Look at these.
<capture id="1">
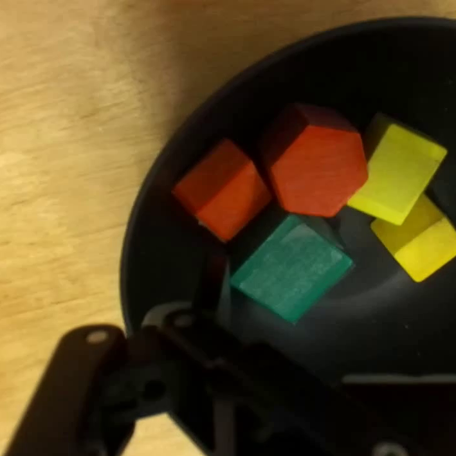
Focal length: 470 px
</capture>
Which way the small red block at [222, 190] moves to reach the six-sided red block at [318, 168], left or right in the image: right.
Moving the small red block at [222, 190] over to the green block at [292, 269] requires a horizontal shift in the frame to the right.
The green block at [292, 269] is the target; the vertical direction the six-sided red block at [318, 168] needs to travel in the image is down.
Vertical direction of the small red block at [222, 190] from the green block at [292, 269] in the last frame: up
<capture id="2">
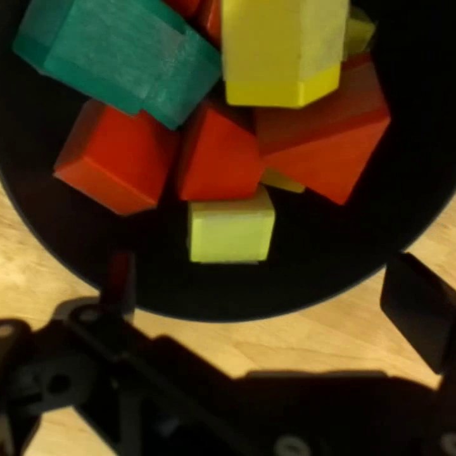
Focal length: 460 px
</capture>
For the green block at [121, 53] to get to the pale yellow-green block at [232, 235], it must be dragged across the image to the right.
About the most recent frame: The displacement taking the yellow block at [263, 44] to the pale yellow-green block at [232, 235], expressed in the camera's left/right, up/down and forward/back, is 4 millimeters to the left, 60 millimeters down and 48 millimeters forward.
